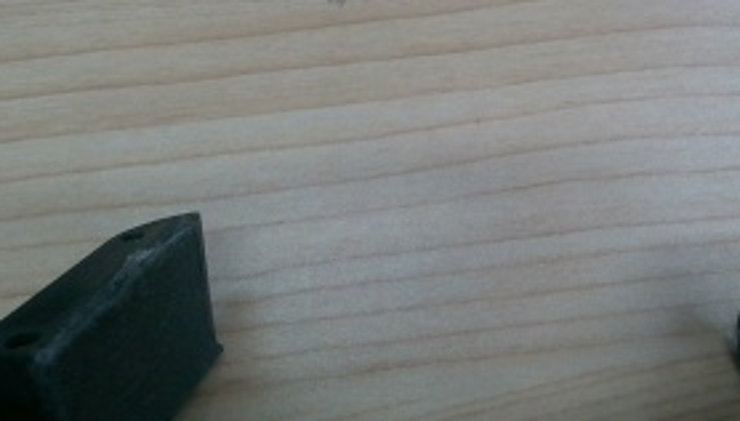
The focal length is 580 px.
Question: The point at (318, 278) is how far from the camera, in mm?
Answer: Approximately 106 millimetres

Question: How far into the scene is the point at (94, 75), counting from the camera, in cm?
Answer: Approximately 13.0 centimetres

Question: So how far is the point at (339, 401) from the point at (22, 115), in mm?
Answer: Approximately 89 millimetres

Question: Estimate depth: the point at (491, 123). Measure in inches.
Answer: Approximately 4.7 inches

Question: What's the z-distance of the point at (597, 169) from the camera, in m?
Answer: Approximately 0.112 metres

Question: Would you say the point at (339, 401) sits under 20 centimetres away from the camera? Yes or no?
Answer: Yes

